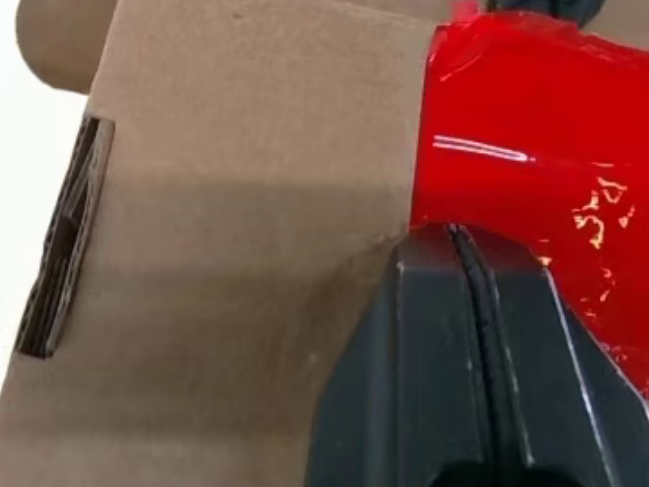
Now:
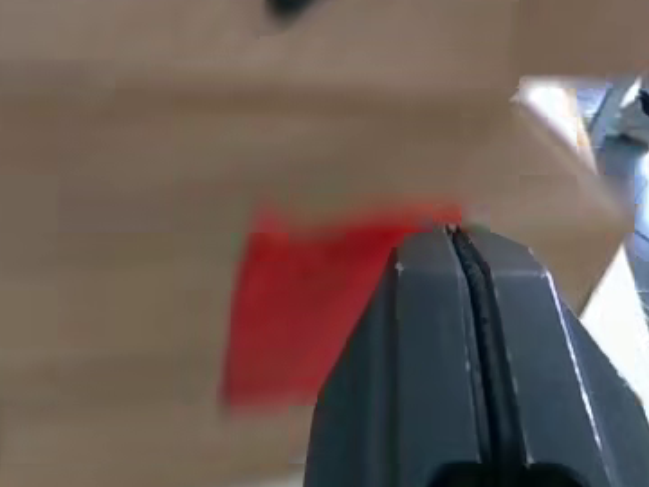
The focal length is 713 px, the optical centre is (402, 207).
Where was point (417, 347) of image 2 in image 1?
on the gripper
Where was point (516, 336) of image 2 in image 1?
on the gripper
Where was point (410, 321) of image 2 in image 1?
on the gripper
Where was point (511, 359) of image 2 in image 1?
on the gripper
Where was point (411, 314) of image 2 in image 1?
on the gripper
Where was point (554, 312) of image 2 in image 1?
on the gripper
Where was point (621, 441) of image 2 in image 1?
on the gripper
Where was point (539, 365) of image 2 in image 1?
on the gripper
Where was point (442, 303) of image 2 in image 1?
on the gripper
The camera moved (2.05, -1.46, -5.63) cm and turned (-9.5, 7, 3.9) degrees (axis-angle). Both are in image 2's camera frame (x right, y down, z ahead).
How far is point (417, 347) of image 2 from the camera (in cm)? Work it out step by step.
Match in image 1: it moves with the camera, so can't triangulate
Depth ≈ 6.4 cm
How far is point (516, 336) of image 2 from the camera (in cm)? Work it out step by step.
Match in image 1: it moves with the camera, so can't triangulate
Depth ≈ 6.6 cm
